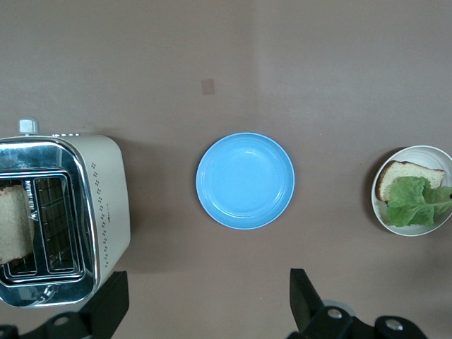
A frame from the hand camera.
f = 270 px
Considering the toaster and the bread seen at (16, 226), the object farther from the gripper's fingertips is the bread.
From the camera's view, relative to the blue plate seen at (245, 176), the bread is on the left.
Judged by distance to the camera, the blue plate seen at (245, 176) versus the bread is farther.
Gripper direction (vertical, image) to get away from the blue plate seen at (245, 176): down.
